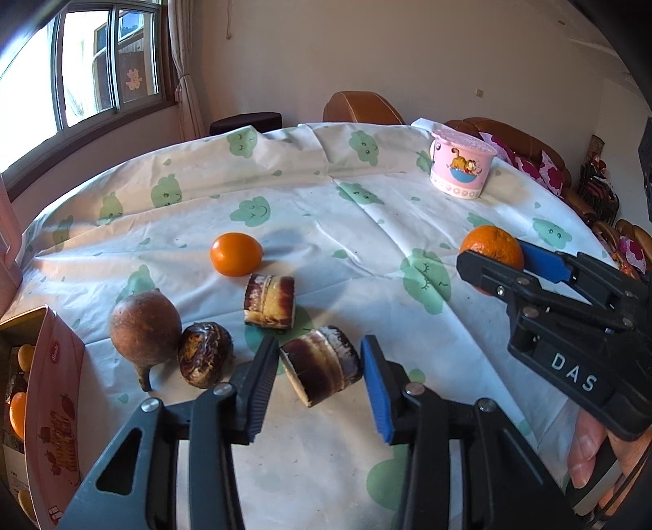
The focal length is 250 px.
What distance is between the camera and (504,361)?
13.2 cm

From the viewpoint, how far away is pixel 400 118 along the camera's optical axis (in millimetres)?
1042

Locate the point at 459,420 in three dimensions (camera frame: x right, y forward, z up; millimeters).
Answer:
(46, 62, -46)

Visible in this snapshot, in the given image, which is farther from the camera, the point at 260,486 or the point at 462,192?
the point at 462,192

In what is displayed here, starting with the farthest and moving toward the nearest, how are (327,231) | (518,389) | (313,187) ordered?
1. (313,187)
2. (327,231)
3. (518,389)

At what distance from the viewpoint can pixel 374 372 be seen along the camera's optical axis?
0.298 feet

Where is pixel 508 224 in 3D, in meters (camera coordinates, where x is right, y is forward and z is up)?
(0.259, 0.262, 0.075)

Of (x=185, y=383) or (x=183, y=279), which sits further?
(x=183, y=279)

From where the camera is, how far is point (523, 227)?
253 mm

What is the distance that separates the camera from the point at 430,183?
328mm

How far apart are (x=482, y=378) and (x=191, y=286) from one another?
217 mm

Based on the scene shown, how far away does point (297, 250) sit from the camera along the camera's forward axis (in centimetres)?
20.8

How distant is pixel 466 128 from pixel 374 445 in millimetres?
2581

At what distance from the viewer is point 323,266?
7.62 inches

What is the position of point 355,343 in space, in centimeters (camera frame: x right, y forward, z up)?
(2.2, 14.8, -3.9)

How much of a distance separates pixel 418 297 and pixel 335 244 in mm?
84

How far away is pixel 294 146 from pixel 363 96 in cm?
119.2

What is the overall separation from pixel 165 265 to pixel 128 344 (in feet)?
0.348

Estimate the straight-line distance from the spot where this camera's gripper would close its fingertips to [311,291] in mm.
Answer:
53

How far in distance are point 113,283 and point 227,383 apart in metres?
0.188

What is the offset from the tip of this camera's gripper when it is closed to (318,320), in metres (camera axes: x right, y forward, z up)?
(0.000, 0.029, 0.008)

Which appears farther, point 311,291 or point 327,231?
point 327,231

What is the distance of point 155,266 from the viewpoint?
0.619 ft

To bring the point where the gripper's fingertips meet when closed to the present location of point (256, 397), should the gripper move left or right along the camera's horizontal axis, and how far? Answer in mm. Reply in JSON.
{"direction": "left", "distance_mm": 21}

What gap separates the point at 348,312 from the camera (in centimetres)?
16.3

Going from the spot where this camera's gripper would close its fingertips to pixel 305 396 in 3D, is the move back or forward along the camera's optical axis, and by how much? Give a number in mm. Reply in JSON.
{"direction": "back", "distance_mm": 31}

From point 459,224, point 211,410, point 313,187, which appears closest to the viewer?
point 211,410
